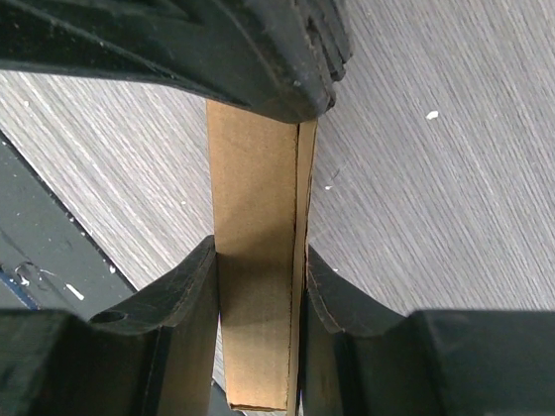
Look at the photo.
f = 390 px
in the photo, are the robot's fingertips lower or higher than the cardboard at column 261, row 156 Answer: lower
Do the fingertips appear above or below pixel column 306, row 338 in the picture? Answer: above
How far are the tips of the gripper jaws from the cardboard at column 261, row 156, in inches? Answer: 2.0 inches
